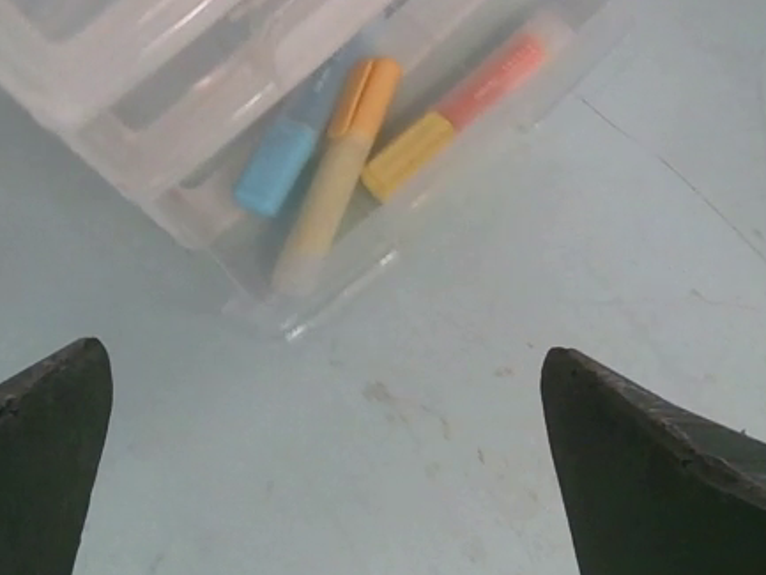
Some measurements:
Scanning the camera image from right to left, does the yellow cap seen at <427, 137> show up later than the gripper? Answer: no
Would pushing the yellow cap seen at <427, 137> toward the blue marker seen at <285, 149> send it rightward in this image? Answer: no
